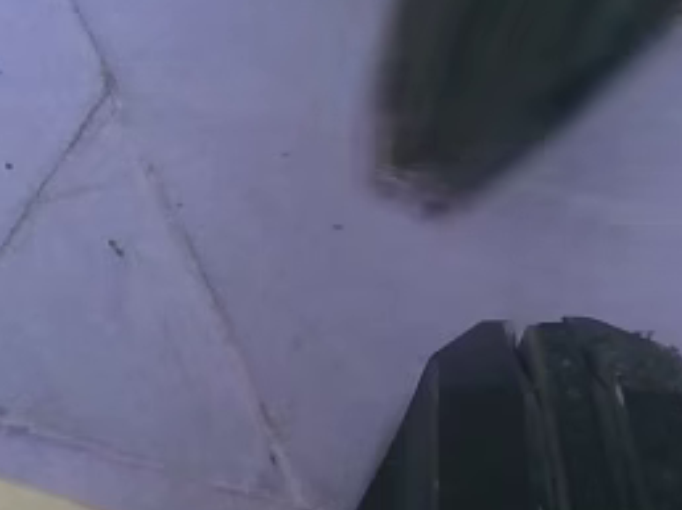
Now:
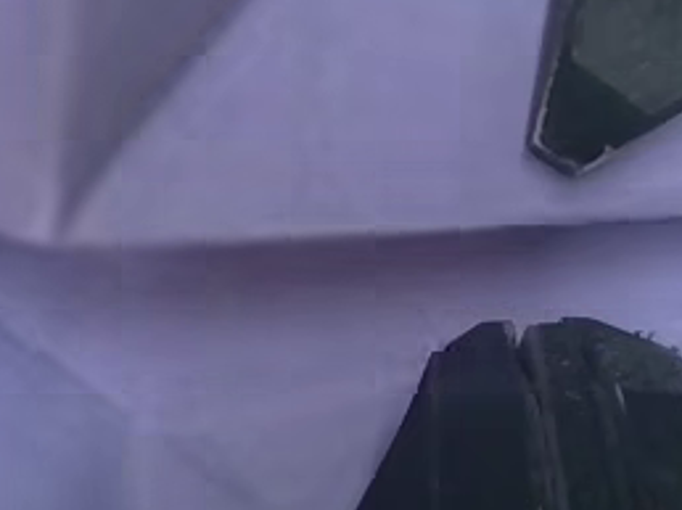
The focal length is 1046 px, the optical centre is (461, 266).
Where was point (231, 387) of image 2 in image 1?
[339, 36]
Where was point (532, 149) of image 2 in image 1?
moved
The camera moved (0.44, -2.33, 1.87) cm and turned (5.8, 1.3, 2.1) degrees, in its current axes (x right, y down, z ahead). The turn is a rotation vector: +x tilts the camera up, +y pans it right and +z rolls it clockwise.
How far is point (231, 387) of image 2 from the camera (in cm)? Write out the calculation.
In image 1: (339, 36)
Lens distortion: small
Without the rotation = (339, 36) rotated by (-5.8, -1.3, -2.1) degrees = (311, 149)
Disparity in y = 149 - 387 = -238 px
Pixels from centre = 149 - 266 = -117 px
Depth = (focal length * move down - pixels from centre * move ahead) / disparity = (1046 * (-2.33) - (-117) * 1.87) / (-238) = (-2437.18 - (-218.79)) / (-238) = -2218.39 / (-238) = 9.3 cm
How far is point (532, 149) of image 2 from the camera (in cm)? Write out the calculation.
In image 1: it moved, so can't triangulate
Depth by eye ≈ 9.3 cm
